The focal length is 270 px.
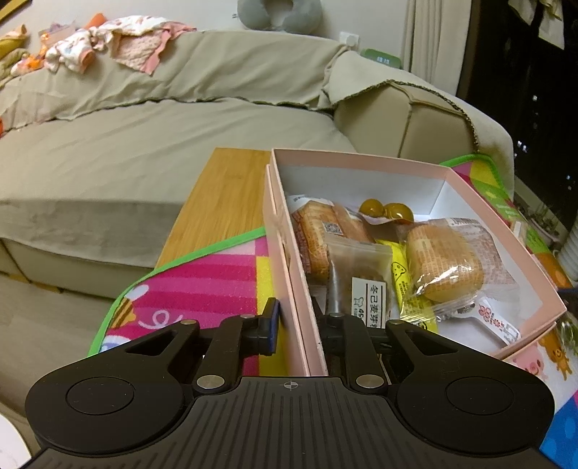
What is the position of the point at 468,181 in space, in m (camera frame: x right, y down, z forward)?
(0.320, -0.101, 0.402)

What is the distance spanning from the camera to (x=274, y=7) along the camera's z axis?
0.78m

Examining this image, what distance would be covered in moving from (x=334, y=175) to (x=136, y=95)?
3.204ft

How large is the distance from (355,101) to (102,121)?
76.8 cm

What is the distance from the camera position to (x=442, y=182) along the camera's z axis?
244 mm

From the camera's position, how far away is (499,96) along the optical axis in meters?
0.62

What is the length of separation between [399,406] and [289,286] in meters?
0.08

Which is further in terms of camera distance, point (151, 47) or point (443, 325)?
point (151, 47)

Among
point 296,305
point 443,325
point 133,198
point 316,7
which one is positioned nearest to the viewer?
point 296,305

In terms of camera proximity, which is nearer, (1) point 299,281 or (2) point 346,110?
(1) point 299,281

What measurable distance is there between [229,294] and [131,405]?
0.13 metres

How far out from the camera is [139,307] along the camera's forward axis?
158 mm

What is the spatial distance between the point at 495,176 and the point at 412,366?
0.55 metres

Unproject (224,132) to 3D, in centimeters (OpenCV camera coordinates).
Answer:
(-15.6, -24.8, 59.4)

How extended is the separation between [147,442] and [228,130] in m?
0.65

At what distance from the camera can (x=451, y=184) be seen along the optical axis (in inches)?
9.27

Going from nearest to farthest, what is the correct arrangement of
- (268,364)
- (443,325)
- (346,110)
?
(268,364) < (443,325) < (346,110)

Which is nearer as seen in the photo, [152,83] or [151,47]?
[151,47]

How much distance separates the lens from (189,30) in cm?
73.7

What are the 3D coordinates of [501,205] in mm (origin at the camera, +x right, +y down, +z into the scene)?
(376, -59, 372)

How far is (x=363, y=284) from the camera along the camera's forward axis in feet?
0.51

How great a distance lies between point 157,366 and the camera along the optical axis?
2.43 inches

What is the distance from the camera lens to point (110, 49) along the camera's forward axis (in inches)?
25.44
